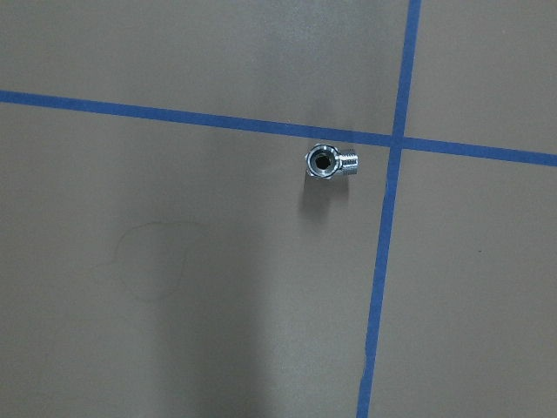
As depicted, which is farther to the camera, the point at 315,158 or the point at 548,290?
the point at 548,290

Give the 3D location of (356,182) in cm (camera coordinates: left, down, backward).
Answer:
(-6.7, -2.2, -34.5)

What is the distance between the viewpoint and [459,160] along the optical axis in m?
0.342

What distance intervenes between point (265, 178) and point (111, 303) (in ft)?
0.571

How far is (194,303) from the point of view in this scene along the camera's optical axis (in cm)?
35.0

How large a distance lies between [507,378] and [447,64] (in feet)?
0.906

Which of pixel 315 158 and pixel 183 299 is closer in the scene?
pixel 315 158

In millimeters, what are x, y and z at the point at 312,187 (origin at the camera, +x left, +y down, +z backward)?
(-29, -17, -346)

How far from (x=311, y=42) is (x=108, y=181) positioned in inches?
8.33

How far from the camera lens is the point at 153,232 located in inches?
13.75

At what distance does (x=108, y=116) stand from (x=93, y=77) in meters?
0.035

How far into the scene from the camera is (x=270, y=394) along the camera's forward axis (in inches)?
13.85

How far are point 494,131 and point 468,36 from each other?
83 mm

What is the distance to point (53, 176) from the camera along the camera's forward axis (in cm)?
34.9

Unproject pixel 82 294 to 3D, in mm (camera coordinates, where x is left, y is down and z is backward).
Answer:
(172, 77, -352)

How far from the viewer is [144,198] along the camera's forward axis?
0.348 metres

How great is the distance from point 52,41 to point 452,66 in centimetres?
34.4

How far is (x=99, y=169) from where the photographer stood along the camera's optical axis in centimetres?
34.8

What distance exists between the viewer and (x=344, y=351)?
0.349 metres

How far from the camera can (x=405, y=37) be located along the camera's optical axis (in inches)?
13.39
